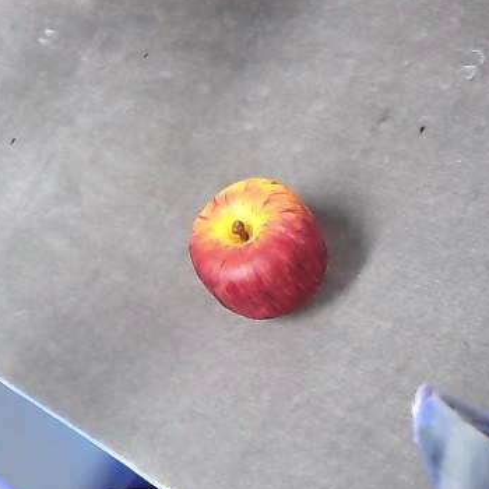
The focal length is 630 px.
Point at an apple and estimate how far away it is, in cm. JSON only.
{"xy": [256, 238], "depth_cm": 31.5}
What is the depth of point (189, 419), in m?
0.358
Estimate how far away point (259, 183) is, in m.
0.327
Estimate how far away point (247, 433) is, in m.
0.344
